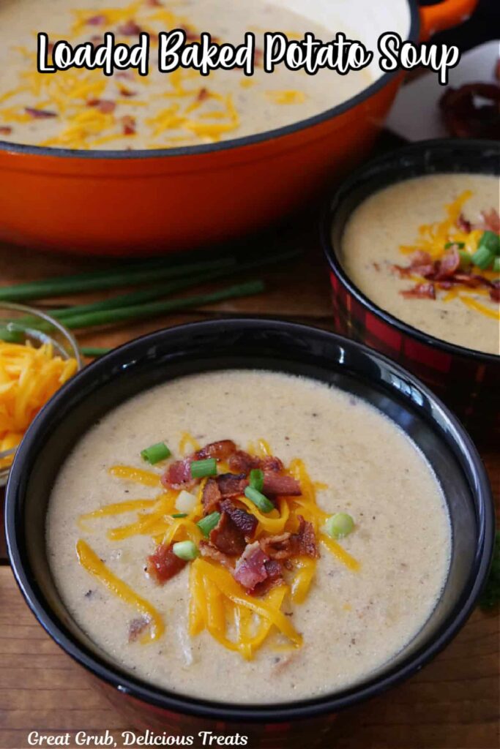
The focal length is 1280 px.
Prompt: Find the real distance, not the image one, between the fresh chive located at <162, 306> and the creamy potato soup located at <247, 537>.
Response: 13.8cm

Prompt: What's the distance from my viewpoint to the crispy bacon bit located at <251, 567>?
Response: 33.3cm

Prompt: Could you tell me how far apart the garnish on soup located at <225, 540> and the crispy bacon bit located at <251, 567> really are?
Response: 1.1cm

